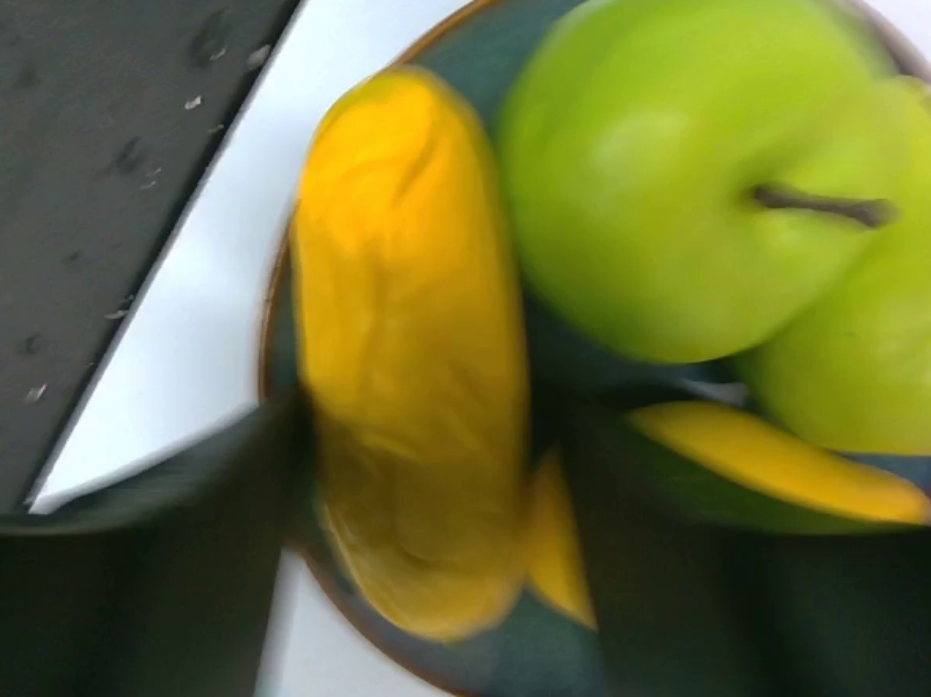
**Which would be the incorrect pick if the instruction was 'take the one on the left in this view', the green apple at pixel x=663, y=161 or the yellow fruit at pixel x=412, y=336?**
the green apple

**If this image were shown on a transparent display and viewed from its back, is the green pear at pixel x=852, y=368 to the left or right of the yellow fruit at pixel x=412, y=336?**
left

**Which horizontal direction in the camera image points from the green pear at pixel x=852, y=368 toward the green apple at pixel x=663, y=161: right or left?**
left

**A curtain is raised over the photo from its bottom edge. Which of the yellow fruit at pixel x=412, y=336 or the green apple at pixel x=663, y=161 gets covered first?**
the yellow fruit

